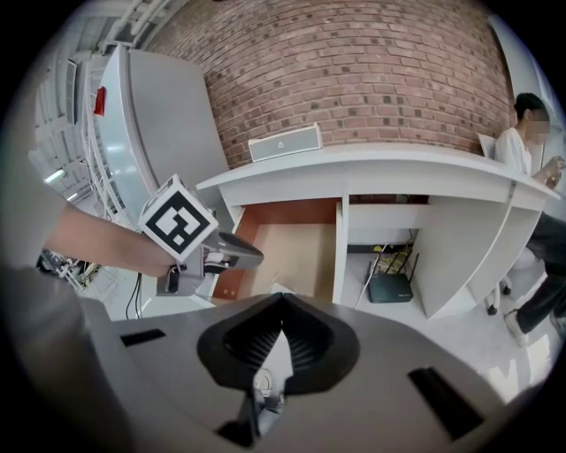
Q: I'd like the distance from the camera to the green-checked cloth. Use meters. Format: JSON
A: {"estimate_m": null}
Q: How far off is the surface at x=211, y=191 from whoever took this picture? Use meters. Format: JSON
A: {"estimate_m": 0.685}
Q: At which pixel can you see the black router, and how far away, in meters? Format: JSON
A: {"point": [389, 287], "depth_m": 0.622}
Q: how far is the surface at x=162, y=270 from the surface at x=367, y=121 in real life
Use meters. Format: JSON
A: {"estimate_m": 0.914}
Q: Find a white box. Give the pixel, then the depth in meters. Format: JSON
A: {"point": [285, 142], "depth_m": 0.384}
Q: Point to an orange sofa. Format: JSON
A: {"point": null}
